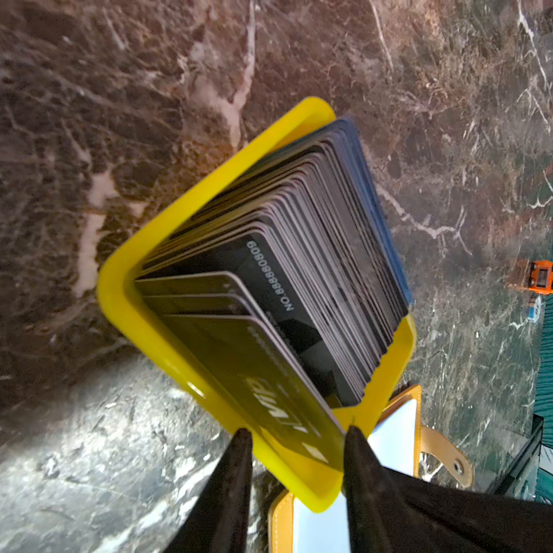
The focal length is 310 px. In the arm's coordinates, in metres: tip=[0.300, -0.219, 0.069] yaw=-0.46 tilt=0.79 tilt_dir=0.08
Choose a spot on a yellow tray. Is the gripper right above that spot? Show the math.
Yellow tray: pixel (311, 480)
Where the gripper would land: (264, 425)
Error right in the picture ≈ 0.030 m
Error up in the picture ≈ -0.039 m
Picture right, in the arm's axes = (cos(yaw), sin(yaw)) = (cos(-0.46), sin(-0.46)) = (0.896, -0.444)
Picture up, in the arm's axes = (-sin(yaw), cos(yaw)) = (0.444, 0.896)
Move = error right · picture right + error up · picture up = 0.030 · (0.896, -0.444) + (-0.039) · (0.444, 0.896) = (0.010, -0.048) m
New position = tip + move = (0.300, -0.219) + (0.010, -0.048) = (0.310, -0.267) m
Distance to move = √(0.010² + (-0.048)²) = 0.049 m
Lined up (within 0.02 m)? 0.049 ≥ 0.02, so no
